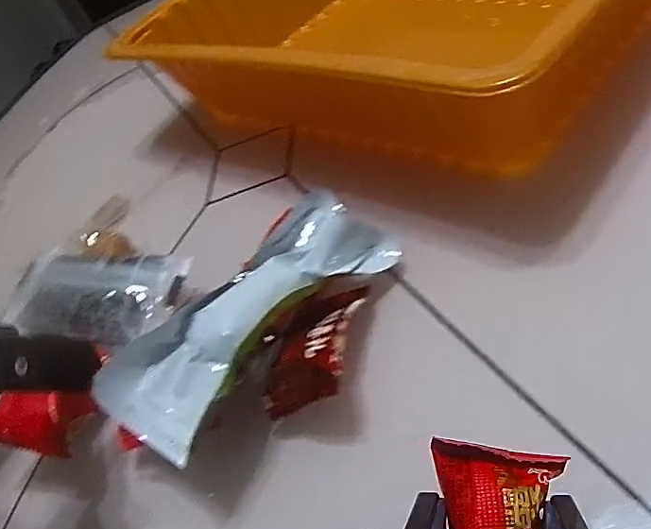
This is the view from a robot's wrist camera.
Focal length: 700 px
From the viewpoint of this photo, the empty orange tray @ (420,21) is 395 mm away.
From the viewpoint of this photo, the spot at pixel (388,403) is 226 mm away.
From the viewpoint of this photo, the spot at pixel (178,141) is 415 mm away.
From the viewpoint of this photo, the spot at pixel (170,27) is 396 mm away.
